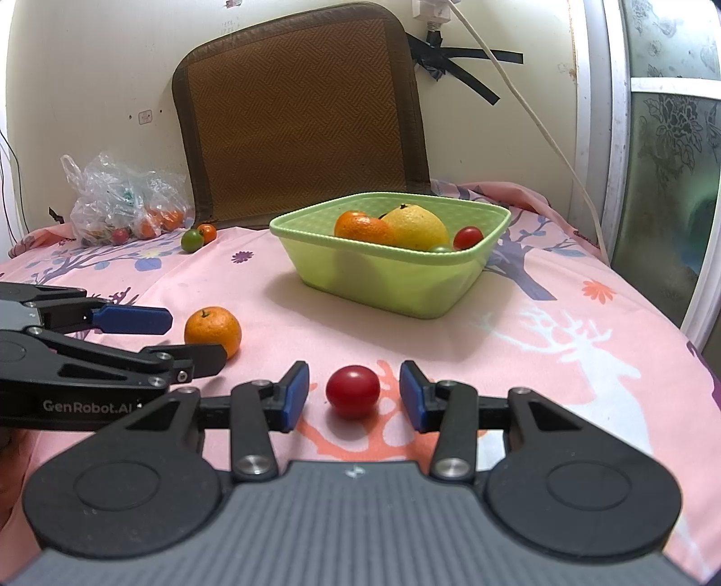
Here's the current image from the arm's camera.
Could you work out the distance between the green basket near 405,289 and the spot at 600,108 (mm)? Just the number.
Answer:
484
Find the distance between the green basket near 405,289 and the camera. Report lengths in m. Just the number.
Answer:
0.212
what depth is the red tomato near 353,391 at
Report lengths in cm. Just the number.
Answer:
14.6
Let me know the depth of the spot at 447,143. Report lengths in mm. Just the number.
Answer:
469
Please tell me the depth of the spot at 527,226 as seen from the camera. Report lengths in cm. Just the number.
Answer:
42.2
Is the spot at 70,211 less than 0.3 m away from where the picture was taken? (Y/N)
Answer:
N
